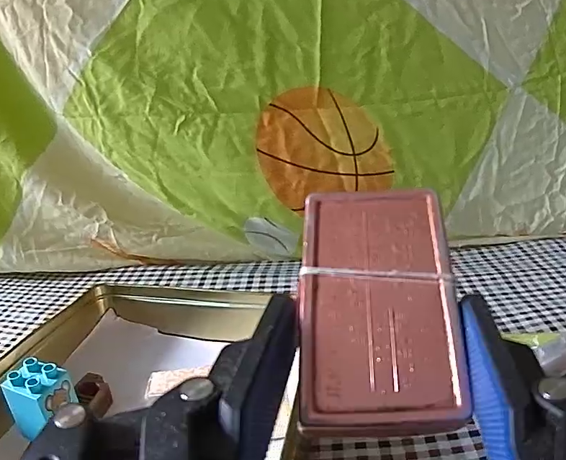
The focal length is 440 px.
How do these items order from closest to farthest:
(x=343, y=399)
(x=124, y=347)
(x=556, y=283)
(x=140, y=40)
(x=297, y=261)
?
(x=343, y=399), (x=124, y=347), (x=556, y=283), (x=140, y=40), (x=297, y=261)

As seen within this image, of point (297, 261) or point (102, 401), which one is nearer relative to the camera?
point (102, 401)

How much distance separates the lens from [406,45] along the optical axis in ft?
1.473

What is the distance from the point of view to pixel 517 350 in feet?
0.282

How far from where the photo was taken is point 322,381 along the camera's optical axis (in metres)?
0.103

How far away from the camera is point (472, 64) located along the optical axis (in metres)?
0.456

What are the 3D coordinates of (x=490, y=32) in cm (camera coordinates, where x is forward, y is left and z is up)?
(44.6, -24.1, 23.8)

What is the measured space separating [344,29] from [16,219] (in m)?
0.464

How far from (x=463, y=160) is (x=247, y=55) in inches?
11.01

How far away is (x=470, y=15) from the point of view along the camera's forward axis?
17.35 inches

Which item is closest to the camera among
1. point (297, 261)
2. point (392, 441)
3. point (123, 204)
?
point (392, 441)

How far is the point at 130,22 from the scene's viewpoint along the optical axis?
0.430 meters

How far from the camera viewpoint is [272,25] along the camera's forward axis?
17.27 inches

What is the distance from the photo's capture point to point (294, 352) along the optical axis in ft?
0.366

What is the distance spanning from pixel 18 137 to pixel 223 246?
0.982 feet

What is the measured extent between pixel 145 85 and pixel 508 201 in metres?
0.458

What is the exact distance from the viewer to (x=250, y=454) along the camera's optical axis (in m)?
0.079

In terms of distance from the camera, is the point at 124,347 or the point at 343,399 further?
the point at 124,347

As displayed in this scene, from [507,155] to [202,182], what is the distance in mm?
368

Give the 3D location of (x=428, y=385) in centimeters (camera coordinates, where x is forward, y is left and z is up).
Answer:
(9.8, -3.4, -3.8)

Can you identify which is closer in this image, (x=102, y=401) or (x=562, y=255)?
(x=102, y=401)

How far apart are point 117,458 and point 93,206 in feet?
1.582

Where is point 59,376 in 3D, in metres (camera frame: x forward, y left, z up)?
(0.214, 0.128, -0.081)
